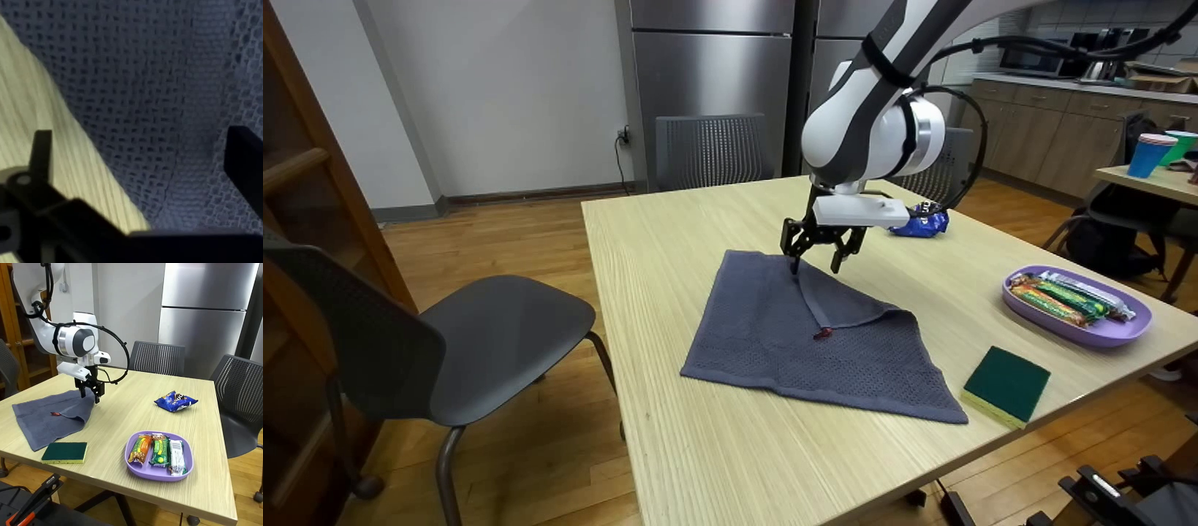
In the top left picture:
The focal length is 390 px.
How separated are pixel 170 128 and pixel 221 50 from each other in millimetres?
38

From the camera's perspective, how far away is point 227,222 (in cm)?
19.7

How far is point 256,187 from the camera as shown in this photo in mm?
146

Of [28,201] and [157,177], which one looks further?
[157,177]

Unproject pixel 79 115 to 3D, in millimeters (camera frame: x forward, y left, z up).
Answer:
(156, 21, 6)

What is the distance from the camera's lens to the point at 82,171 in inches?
7.50

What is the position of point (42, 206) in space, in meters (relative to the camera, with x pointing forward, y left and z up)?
(0.100, 0.023, -0.020)

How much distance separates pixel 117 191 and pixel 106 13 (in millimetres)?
95

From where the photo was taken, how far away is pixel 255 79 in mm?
177

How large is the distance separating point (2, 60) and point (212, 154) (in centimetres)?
10.1

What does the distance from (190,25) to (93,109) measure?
0.051 m

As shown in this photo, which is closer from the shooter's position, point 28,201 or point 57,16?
point 28,201

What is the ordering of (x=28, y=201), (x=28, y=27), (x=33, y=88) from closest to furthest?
(x=28, y=201)
(x=28, y=27)
(x=33, y=88)

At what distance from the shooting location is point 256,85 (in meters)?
0.178

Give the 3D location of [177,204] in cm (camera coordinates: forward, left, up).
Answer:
(18.1, -2.0, -3.2)

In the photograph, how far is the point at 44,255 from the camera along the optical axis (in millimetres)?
99

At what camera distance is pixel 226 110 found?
0.179 meters

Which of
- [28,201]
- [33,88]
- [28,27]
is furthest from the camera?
[33,88]

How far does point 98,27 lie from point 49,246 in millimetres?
82

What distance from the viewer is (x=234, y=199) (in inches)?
7.56

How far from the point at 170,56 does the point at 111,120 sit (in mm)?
35

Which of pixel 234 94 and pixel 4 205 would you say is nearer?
pixel 4 205

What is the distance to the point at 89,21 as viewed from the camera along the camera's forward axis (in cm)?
14.0
